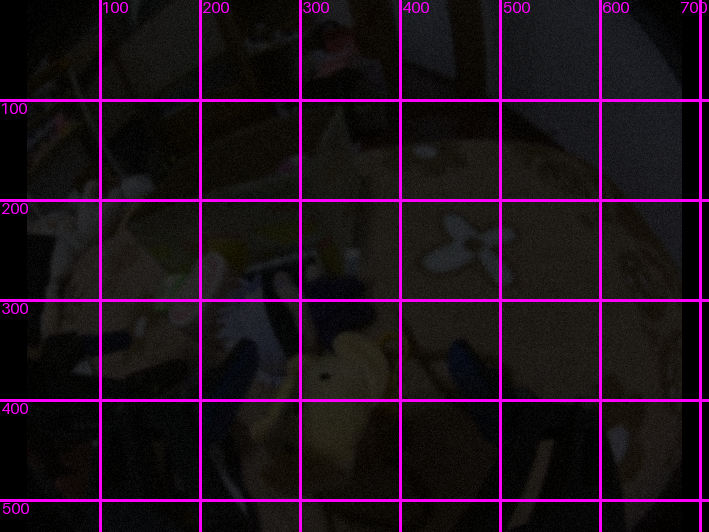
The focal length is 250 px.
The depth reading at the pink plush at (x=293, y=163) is 255 millimetres.
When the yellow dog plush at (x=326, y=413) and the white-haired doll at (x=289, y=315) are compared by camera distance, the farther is the white-haired doll.
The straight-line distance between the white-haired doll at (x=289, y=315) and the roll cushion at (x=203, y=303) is 79 millimetres.
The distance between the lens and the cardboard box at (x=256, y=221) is 180 millimetres.
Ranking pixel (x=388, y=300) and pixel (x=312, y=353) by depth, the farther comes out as pixel (x=388, y=300).
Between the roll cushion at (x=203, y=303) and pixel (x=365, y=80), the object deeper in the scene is pixel (x=365, y=80).
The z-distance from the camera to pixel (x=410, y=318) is 187 millimetres.
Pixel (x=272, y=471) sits 98 millimetres from the camera.
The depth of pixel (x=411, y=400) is 149 millimetres.
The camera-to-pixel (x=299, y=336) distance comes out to 163 millimetres.
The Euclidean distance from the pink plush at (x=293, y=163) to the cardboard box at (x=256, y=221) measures 111 millimetres.
